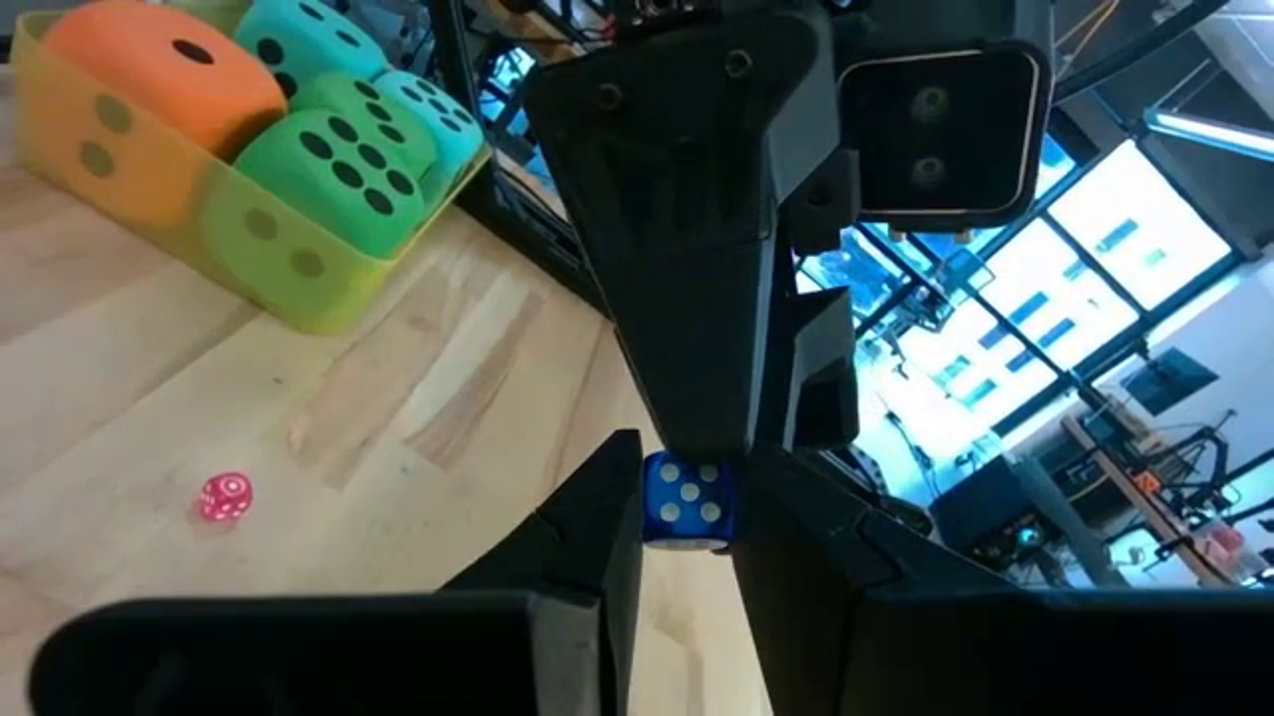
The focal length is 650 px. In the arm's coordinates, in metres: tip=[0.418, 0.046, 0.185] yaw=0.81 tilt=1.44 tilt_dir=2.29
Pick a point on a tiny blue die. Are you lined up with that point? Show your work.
Tiny blue die: pixel (685, 504)
Spot straight below the gripper: (695, 464)
Error right in the image ≈ -0.004 m
Error up in the image ≈ -0.012 m
Image right, in the arm's axes = (cos(yaw), sin(yaw)) = (cos(0.81), sin(0.81)) = (0.689, 0.724)
Image up, in the arm's axes = (-sin(yaw), cos(yaw)) = (-0.724, 0.689)
Move = error right × image right + error up × image up = -0.004 × (0.689, 0.724) + (-0.012) × (-0.724, 0.689) = (0.006, -0.011) m
New position = tip + move = (0.418, 0.046) + (0.006, -0.011) = (0.424, 0.035) m
Length of the move = √(0.006² + (-0.011)²) = 0.013 m
Lined up (within 0.02 m)? 0.013 < 0.02, so yes
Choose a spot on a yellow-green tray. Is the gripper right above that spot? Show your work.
Yellow-green tray: pixel (299, 259)
Spot straight below the gripper: (695, 464)
Error right in the image ≈ -0.115 m
Error up in the image ≈ 0.215 m
Image right, in the arm's axes = (cos(yaw), sin(yaw)) = (cos(0.81), sin(0.81)) = (0.689, 0.724)
Image up, in the arm's axes = (-sin(yaw), cos(yaw)) = (-0.724, 0.689)
Move = error right × image right + error up × image up = -0.115 × (0.689, 0.724) + 0.215 × (-0.724, 0.689) = (-0.235, 0.065) m
New position = tip + move = (0.418, 0.046) + (-0.235, 0.065) = (0.183, 0.111) m
Length of the move = √((-0.235)² + 0.065²) = 0.244 m
Lined up (within 0.02 m)? 0.244 ≥ 0.02, so no
